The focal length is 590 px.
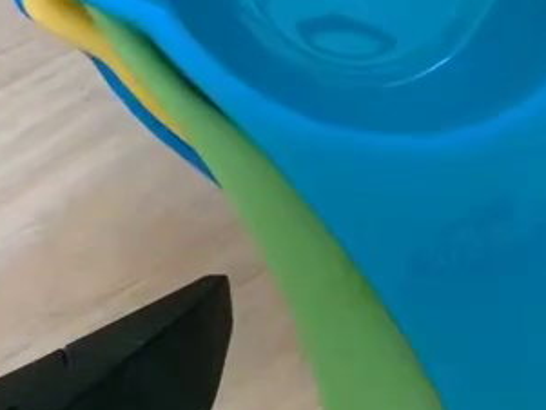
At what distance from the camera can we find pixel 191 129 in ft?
0.23

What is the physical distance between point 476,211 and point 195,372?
0.05m

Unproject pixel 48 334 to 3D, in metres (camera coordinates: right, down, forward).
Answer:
(-0.045, 0.026, 0.130)

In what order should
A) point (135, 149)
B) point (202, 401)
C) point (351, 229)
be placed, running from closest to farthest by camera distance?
point (351, 229) < point (202, 401) < point (135, 149)

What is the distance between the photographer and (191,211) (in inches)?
4.98

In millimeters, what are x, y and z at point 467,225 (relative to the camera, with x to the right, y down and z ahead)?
(23, 2, 67)

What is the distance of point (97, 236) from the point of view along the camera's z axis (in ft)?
0.42

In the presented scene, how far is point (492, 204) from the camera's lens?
66 mm

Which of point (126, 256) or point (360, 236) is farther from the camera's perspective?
point (126, 256)

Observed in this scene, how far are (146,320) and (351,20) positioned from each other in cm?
6.8

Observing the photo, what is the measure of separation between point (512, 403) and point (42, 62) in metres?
0.11

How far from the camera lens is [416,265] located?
6.9cm

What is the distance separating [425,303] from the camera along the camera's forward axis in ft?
0.23

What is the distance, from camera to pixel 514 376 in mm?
73

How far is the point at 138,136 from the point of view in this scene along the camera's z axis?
126 millimetres

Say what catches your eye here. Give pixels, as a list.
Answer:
- light blue cup (401, 86)
- green handle (345, 369)

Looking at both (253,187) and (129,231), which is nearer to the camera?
(253,187)

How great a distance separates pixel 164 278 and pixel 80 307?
1.8cm
